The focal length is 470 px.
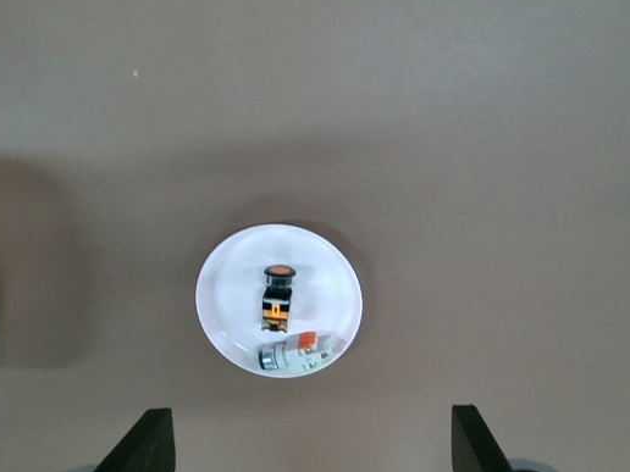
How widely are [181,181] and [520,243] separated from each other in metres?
0.370

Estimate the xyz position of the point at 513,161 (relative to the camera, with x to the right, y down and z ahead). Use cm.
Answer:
(20.4, -7.7, 47.4)

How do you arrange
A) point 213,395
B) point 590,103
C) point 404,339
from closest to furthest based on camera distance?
point 590,103 → point 404,339 → point 213,395

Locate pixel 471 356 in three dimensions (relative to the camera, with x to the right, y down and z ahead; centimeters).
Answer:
(18.4, 14.2, 54.0)

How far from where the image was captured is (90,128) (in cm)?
50.5

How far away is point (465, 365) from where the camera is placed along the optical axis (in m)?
0.544

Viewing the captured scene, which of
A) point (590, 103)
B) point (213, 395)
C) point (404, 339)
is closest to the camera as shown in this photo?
point (590, 103)

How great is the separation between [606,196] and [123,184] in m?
0.511

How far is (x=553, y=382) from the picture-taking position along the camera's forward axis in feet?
1.770

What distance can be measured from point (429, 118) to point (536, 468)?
0.460 meters

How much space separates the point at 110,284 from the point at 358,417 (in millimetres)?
335

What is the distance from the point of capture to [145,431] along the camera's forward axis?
0.133 meters

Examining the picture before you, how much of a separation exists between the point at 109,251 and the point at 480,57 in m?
0.445

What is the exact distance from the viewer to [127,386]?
59.3cm

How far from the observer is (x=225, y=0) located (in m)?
0.457

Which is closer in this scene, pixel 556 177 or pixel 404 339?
pixel 556 177

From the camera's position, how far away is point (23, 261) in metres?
0.556

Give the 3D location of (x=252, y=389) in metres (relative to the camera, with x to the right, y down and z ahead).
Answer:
(-0.076, 0.188, 0.579)

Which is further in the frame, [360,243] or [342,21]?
[360,243]

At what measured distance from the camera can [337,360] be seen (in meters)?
0.557

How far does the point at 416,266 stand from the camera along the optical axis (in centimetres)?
51.5

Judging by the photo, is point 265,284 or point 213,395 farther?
point 213,395

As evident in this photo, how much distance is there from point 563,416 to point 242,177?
1.557 feet
